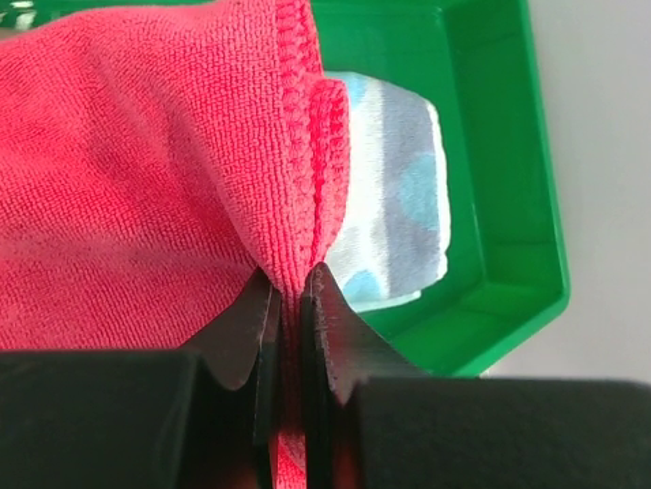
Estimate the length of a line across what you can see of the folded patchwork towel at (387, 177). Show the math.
Real size ≈ 13.2 cm
Edges: (386, 307), (389, 84)
Size in the image = sqrt((389 - 386)^2 + (307 - 84)^2) = 223 px
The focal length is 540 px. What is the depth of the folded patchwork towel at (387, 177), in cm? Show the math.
Distance from the camera = focal length * real size / size in the image = 540 * 13.2 / 223 = 32.0 cm
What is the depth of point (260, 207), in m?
0.115
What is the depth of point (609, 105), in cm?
35.3
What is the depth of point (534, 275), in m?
0.392
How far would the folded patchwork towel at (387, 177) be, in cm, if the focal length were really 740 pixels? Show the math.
Distance from the camera = focal length * real size / size in the image = 740 * 13.2 / 223 = 43.8 cm
